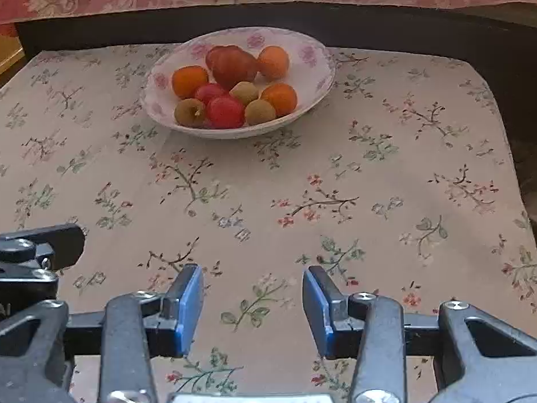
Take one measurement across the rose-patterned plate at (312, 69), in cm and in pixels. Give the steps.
Real size: about 17.8 cm
Edge pixels: (142, 88), (334, 77)
Size in the image = sqrt((334 - 142)^2 + (88 - 77)^2) = 192 px
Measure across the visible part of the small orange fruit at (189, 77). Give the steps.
Real size: about 3.5 cm
Edge pixels: (174, 92), (202, 67)
Size in the image = sqrt((202 - 174)^2 + (92 - 67)^2) = 38 px
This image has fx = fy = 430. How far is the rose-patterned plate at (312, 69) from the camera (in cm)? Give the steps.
Depth = focal length * real size / size in the image = 430 * 17.8 / 192 = 39.9 cm
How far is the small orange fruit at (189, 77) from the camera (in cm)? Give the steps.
Depth = focal length * real size / size in the image = 430 * 3.5 / 38 = 39.6 cm
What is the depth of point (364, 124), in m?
0.356
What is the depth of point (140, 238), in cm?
30.2
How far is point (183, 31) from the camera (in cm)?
49.3
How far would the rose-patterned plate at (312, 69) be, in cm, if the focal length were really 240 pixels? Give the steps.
Depth = focal length * real size / size in the image = 240 * 17.8 / 192 = 22.2 cm
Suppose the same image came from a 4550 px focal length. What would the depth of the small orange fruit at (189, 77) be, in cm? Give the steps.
Depth = focal length * real size / size in the image = 4550 * 3.5 / 38 = 419.1 cm
